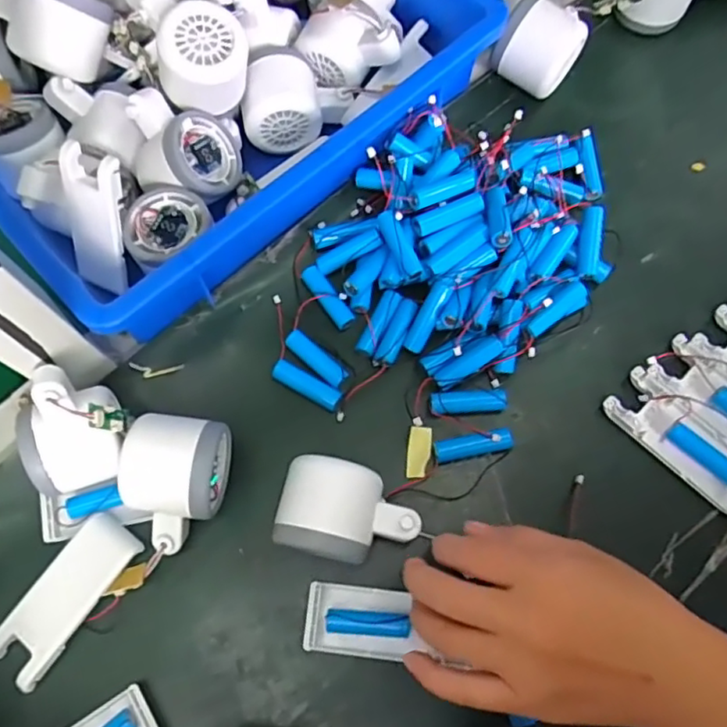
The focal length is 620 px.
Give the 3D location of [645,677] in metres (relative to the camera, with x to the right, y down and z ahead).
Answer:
(0.122, 0.136, 0.266)

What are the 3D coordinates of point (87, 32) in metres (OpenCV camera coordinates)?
(-0.187, -0.224, 0.417)

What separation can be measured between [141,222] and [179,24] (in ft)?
0.416

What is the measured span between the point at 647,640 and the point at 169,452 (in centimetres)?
25.9

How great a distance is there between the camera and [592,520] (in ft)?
1.290

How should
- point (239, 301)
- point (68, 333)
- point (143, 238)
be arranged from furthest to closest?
point (239, 301), point (143, 238), point (68, 333)

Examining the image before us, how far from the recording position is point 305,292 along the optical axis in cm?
44.9

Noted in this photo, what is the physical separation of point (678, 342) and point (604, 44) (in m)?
0.282

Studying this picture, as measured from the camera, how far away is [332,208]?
46.6 cm

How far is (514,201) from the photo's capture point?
434 mm

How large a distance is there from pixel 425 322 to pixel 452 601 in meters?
0.193

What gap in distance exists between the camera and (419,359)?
42.5 cm

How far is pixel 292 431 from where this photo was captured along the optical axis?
41.5 cm

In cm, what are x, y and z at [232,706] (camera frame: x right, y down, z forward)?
(-7.9, 20.7, 36.6)

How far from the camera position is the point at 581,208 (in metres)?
0.443

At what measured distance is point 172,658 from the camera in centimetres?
37.2

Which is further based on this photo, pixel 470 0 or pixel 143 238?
pixel 470 0

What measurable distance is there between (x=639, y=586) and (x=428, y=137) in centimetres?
32.1

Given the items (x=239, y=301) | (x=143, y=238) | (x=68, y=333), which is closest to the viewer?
(x=68, y=333)

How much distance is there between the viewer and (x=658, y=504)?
1.310 ft

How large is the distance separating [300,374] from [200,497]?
11.2cm

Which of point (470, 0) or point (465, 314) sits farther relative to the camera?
point (470, 0)
